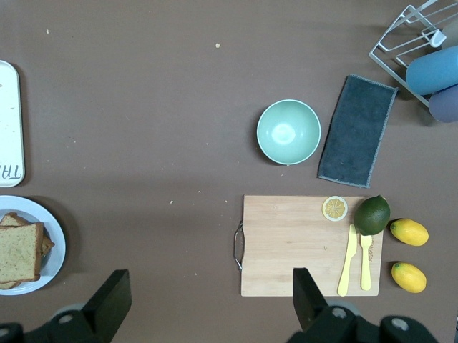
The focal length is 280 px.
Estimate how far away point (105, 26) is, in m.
0.583
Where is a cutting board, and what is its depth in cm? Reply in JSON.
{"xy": [288, 232], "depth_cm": 62.9}
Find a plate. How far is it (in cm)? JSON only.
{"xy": [27, 209], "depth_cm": 58.2}
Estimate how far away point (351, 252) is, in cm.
63.8
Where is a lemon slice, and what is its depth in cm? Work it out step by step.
Position in the image: (334, 209)
Edges: (322, 208), (347, 208)
Span in pixels = 347 - 322 = 25 px
Actual span: about 5.8 cm
Depth = focal length * actual span / span in pixels = 280 * 5.8 / 25 = 65.0 cm
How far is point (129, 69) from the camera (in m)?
0.594
